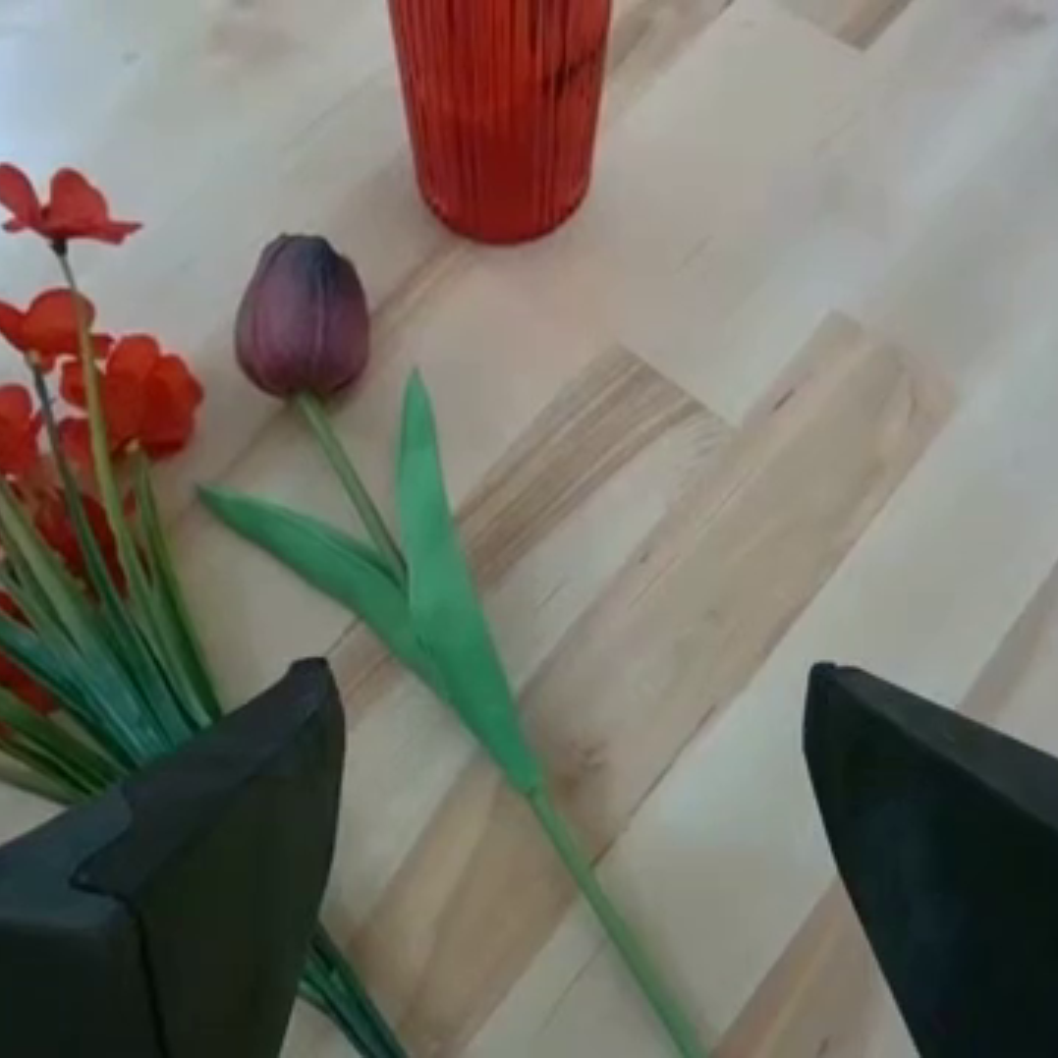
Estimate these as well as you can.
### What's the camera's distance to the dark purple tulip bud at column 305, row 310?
Around 24.0 cm.

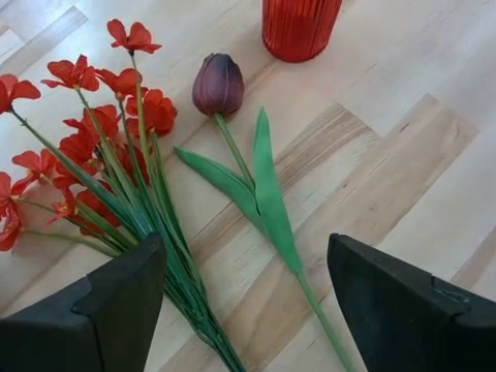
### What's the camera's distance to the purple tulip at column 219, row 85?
Around 22.1 cm.

